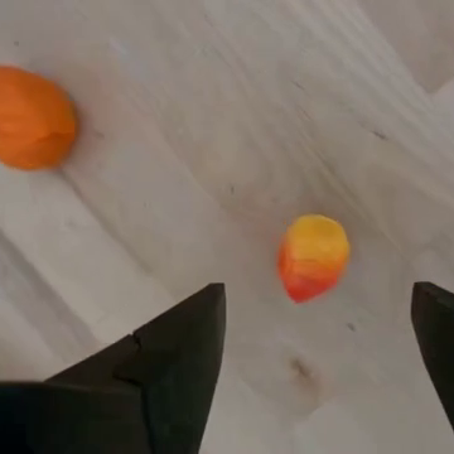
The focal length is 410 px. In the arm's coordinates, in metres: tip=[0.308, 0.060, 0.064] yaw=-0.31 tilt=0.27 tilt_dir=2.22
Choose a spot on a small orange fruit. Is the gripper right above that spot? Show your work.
Small orange fruit: at (14, 109)
Going straight down, the gripper lands at: (331, 259)
Offset right in the picture ≈ -0.119 m
Offset up in the picture ≈ 0.053 m
Picture right, in the arm's axes = (cos(yaw), sin(yaw)) = (cos(-0.31), sin(-0.31)) = (0.952, -0.305)
Picture up, in the arm's axes = (-sin(yaw), cos(yaw)) = (0.305, 0.952)
Move = offset right · picture right + offset up · picture up = -0.119 · (0.952, -0.305) + 0.053 · (0.305, 0.952) = (-0.097, 0.087) m
New position = tip + move = (0.308, 0.060) + (-0.097, 0.087) = (0.211, 0.147) m
Length of the move = √((-0.097)² + 0.087²) = 0.130 m
Lined up (within 0.02 m)? 0.130 ≥ 0.02, so no
